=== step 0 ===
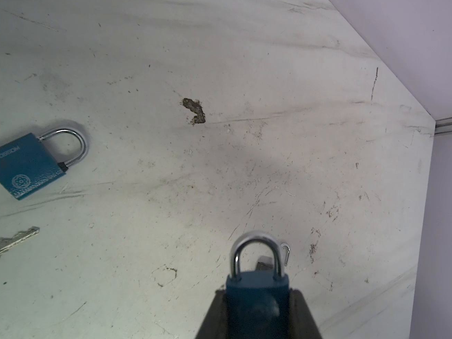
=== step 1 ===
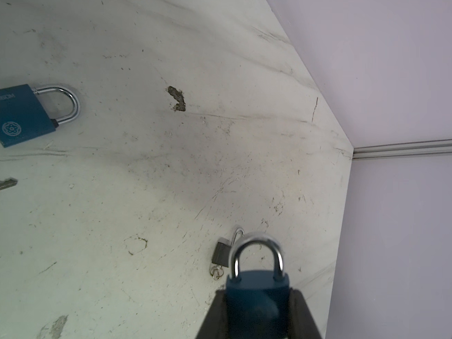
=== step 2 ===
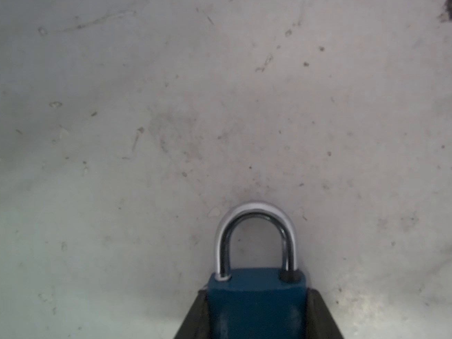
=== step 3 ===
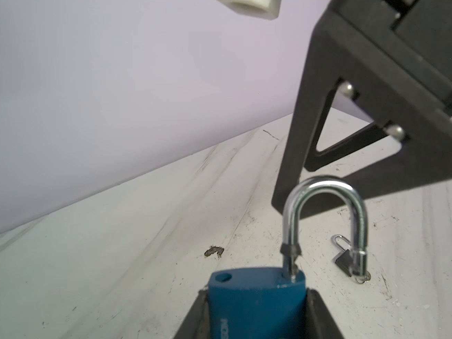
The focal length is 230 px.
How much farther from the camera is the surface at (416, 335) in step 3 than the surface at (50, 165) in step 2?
5.5 inches
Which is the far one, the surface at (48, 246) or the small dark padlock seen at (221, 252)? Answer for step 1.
The small dark padlock seen at (221, 252)
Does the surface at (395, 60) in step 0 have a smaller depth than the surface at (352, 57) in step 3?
No
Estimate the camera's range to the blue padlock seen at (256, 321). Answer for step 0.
~3.1 inches
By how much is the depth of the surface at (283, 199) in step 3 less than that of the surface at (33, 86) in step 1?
4.4 inches
